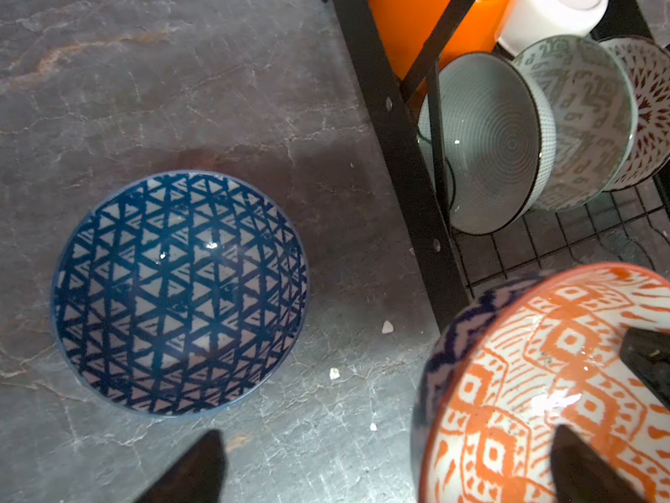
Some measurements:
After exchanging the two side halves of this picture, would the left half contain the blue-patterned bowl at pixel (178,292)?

no

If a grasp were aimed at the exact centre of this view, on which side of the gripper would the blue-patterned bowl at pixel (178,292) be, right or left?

left

